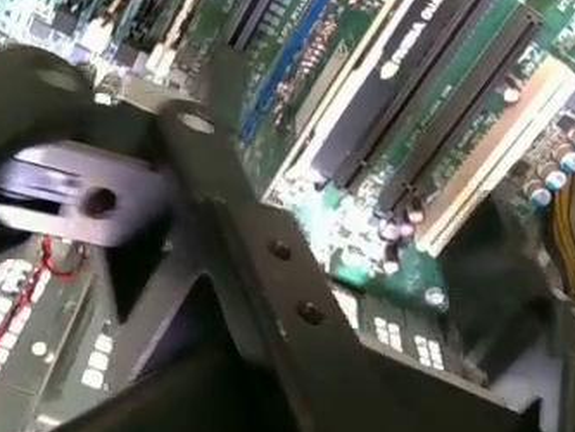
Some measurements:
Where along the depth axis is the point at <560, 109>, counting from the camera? 24.0cm.
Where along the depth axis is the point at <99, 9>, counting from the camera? 21.4cm.
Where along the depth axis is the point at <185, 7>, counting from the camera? 22.0cm.
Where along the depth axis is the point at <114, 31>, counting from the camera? 21.9cm.
